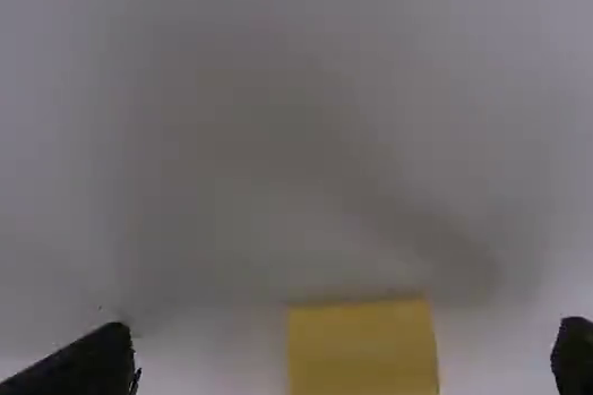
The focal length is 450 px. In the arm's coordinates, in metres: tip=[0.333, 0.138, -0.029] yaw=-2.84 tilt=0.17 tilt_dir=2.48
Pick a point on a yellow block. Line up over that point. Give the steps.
Yellow block: pixel (362, 359)
Going straight down, the gripper lands at: (346, 345)
Offset right in the picture ≈ 0.003 m
Offset up in the picture ≈ -0.002 m
Picture right, in the arm's axes = (cos(yaw), sin(yaw)) = (cos(-2.84), sin(-2.84)) = (-0.955, -0.297)
Picture up, in the arm's axes = (-sin(yaw), cos(yaw)) = (0.297, -0.955)
Move = offset right × picture right + offset up × picture up = 0.003 × (-0.955, -0.297) + (-0.002) × (0.297, -0.955) = (-0.003, 0.001) m
New position = tip + move = (0.333, 0.138) + (-0.003, 0.001) = (0.330, 0.139) m
Length of the move = √((-0.003)² + 0.001²) = 0.003 m
Lined up before the move (within 0.02 m)? 0.003 < 0.02, so yes
